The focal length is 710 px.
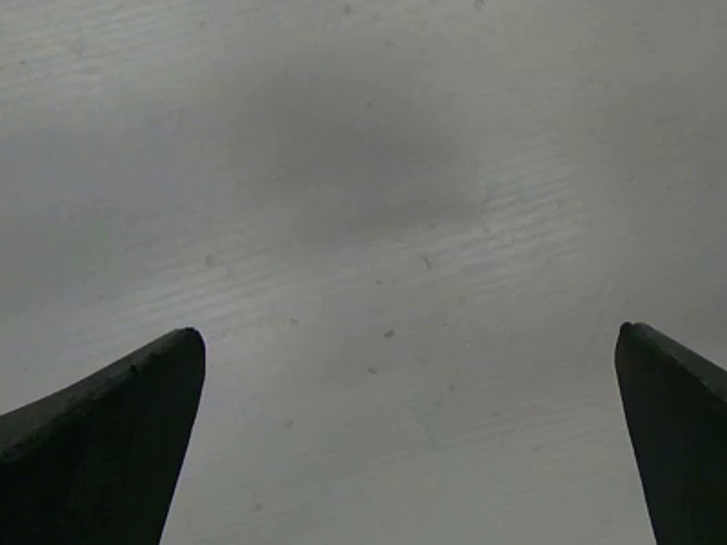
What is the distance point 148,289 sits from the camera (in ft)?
0.811

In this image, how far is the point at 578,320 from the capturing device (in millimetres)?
254

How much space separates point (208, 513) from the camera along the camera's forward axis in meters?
0.277

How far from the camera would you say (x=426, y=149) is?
23.2 centimetres

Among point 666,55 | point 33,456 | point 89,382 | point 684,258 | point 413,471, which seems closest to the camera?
point 33,456

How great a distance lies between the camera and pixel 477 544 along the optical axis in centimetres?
28.5

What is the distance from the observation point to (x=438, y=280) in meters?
0.248

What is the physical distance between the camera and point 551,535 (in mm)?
285

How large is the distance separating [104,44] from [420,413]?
0.163 meters

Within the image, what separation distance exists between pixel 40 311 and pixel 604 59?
0.205 m

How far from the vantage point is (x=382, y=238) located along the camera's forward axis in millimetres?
242

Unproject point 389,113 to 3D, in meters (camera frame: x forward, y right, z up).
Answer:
(0.228, 0.009, 0.052)

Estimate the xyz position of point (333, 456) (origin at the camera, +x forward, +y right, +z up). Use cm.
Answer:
(27.0, -1.0, -6.8)

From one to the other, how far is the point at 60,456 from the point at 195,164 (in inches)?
5.78

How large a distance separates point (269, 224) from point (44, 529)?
0.499ft

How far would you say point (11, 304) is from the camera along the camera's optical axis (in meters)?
0.248

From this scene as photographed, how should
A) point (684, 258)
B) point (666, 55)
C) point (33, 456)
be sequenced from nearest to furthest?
1. point (33, 456)
2. point (666, 55)
3. point (684, 258)

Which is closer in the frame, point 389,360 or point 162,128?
point 162,128

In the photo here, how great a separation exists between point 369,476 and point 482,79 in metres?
0.152

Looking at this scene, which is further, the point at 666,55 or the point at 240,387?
the point at 240,387

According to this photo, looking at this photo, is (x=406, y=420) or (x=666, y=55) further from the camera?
(x=406, y=420)

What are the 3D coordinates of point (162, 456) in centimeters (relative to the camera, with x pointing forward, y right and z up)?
(13.3, -3.5, -3.2)

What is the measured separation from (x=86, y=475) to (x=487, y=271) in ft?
0.543
